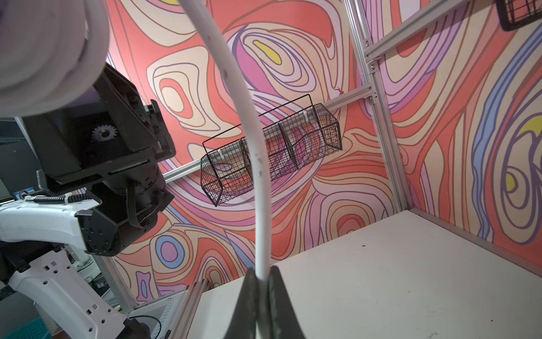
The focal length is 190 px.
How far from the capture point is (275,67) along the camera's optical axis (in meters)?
0.58

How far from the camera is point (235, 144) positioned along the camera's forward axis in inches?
22.82

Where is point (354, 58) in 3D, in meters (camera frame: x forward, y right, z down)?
(0.577, 0.283, -0.313)

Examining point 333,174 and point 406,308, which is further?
point 333,174

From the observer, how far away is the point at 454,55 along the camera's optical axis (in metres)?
0.37

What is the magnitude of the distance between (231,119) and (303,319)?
0.52 meters

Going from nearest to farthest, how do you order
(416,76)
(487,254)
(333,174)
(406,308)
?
(406,308) < (487,254) < (416,76) < (333,174)

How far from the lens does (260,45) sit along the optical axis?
1.871ft

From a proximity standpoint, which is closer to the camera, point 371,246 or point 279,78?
point 371,246

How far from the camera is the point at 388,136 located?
0.59 metres

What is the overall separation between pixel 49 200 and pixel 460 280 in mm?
702

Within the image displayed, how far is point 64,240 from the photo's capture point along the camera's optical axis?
0.28m

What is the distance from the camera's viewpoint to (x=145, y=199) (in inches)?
9.50

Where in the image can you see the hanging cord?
[258,176]

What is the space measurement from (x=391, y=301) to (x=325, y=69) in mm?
569

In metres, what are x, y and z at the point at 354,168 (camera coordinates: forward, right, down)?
(0.631, 0.307, -0.001)

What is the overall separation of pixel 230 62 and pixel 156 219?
28.3 cm

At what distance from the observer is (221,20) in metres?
0.56
